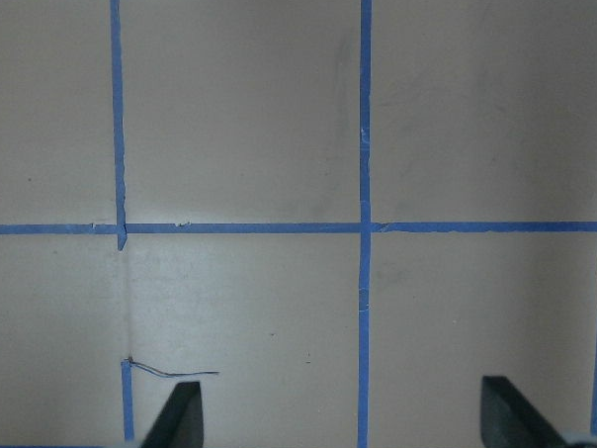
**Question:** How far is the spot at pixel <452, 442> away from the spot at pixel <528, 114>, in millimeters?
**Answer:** The distance is about 339 millimeters.

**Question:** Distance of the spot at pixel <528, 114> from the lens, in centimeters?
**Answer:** Its depth is about 43.7 centimeters.

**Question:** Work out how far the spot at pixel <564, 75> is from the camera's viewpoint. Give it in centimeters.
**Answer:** Around 43.2 centimeters.

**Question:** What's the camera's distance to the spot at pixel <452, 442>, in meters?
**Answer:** Looks like 0.473 meters.

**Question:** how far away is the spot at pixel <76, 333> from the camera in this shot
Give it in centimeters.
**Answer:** Around 48.1 centimeters.

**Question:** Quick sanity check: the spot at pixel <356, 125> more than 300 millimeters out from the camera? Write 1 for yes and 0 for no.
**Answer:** 1

